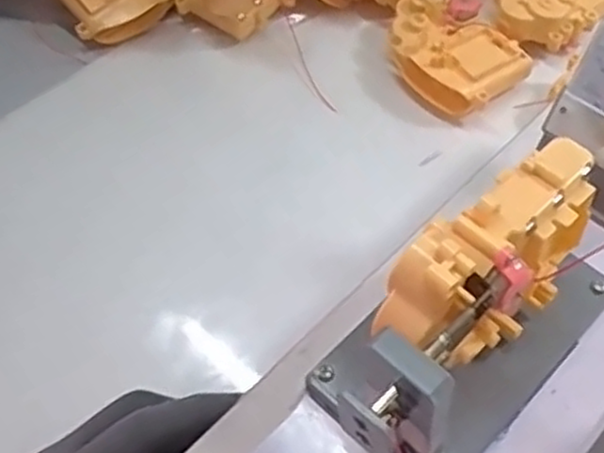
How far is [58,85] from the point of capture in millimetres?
504

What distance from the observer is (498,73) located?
0.453 m

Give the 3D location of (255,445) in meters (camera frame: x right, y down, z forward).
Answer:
(-0.017, 0.083, 0.292)

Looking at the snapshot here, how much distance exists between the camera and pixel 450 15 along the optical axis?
475 mm

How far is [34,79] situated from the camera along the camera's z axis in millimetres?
511

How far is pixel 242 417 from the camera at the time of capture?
0.300m

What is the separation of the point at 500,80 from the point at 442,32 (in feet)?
0.167

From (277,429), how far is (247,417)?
0.013 metres

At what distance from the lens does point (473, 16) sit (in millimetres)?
474

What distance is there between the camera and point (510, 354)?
0.296m

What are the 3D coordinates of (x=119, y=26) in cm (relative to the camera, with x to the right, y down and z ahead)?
(-12.2, -13.6, 51.6)

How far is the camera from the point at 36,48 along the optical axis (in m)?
0.527

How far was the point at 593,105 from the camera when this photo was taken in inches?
12.37

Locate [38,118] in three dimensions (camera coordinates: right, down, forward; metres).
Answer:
(-0.168, -0.070, 0.497)
